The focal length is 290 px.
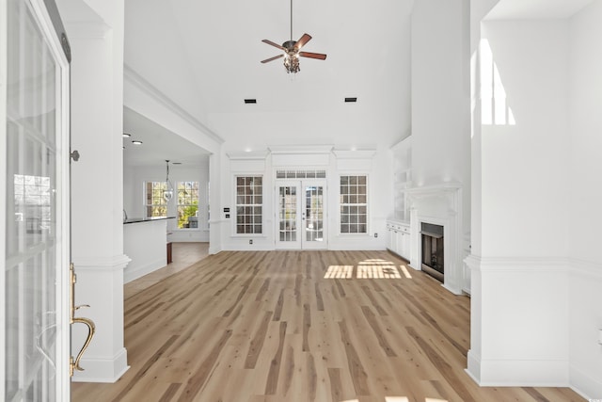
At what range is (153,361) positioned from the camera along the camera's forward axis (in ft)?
7.57

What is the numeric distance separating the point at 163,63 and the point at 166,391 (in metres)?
5.95

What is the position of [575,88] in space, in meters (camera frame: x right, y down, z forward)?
(1.89, -0.77, 2.00)

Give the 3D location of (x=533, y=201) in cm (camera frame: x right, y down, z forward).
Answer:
(164, 0, 205)

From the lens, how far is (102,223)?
6.87 ft

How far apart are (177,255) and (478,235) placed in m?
7.02

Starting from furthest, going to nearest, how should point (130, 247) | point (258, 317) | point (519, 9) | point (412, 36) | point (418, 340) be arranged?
point (412, 36) > point (130, 247) > point (258, 317) > point (418, 340) > point (519, 9)

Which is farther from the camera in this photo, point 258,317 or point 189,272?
point 189,272

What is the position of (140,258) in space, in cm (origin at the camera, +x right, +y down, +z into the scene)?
(-283, 101, 512)

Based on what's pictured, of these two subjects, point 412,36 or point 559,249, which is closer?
point 559,249

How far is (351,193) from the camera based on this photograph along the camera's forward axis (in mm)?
8016

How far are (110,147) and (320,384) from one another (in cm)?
224

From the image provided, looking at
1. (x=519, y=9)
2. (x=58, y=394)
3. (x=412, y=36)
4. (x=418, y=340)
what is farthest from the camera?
(x=412, y=36)

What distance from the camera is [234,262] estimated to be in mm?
6395

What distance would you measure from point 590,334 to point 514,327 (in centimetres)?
41

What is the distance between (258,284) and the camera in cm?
459

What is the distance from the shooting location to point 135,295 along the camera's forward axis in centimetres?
401

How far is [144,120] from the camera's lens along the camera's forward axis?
13.7ft

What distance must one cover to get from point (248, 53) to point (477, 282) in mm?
6730

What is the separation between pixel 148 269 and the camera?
5.31 meters

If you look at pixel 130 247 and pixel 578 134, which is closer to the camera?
pixel 578 134

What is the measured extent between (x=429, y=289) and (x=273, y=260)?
11.3 feet

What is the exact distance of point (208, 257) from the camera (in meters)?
7.03
